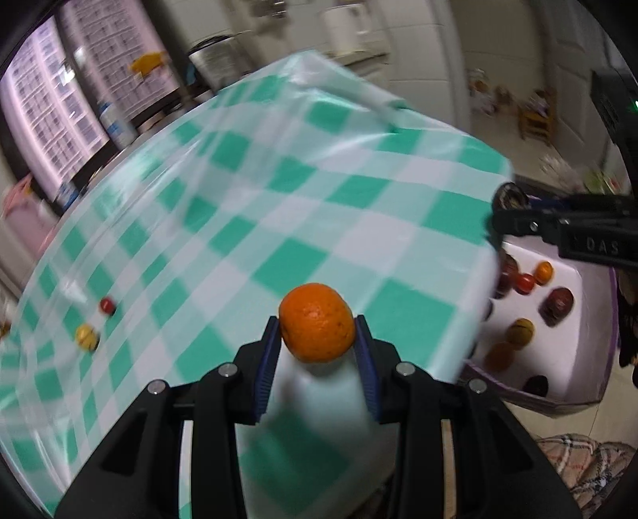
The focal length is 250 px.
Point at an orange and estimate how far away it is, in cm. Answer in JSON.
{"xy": [315, 319], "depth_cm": 10.2}
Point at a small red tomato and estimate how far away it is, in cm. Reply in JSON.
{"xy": [526, 282], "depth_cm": 30.4}
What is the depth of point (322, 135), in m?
0.313
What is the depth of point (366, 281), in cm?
17.7
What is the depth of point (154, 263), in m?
0.330
